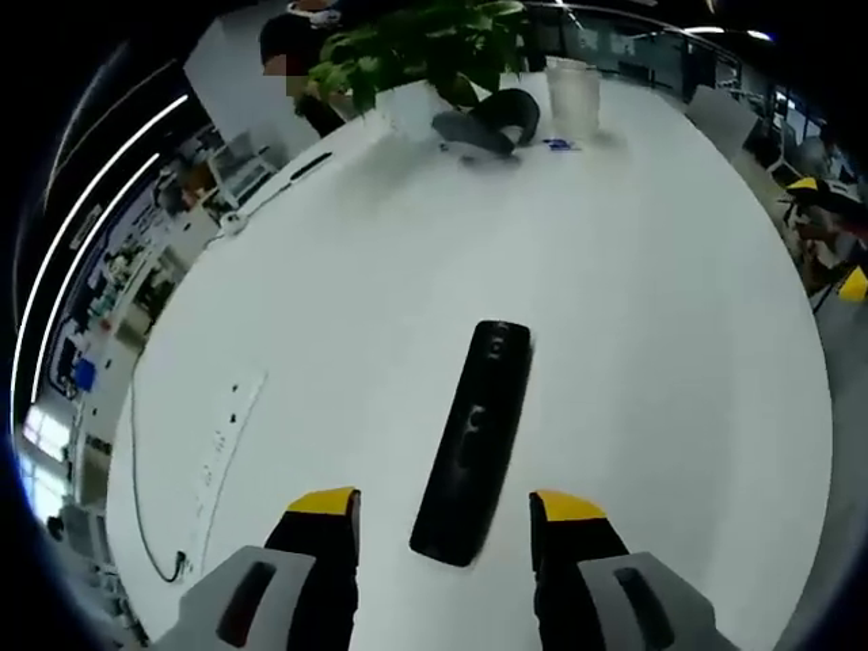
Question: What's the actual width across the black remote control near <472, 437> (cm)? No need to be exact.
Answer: About 4 cm.

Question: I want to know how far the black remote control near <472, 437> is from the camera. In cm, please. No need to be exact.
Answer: Roughly 16 cm.

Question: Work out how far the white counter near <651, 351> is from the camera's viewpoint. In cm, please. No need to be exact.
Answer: Approximately 17 cm.

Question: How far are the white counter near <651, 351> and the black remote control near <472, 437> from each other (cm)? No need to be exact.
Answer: I get 14 cm.

